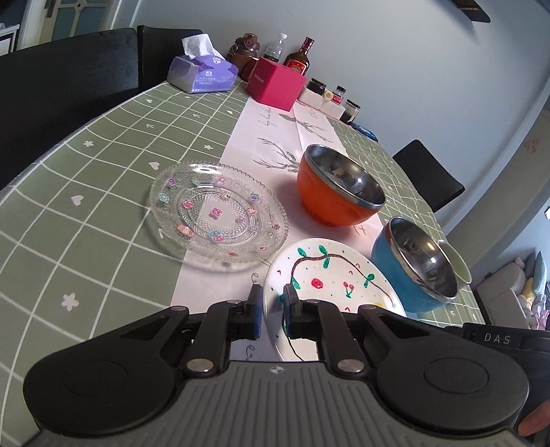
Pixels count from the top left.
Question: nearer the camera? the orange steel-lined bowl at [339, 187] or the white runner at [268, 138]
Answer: The orange steel-lined bowl.

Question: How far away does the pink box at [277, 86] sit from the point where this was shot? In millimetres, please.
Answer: 633 mm.

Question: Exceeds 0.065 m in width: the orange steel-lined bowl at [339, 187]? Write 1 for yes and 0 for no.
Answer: 1

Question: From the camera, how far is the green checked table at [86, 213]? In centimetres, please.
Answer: 18.9 cm.

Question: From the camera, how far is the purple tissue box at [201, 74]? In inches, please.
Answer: 18.9 in.

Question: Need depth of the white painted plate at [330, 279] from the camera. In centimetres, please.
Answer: 20.7 cm.

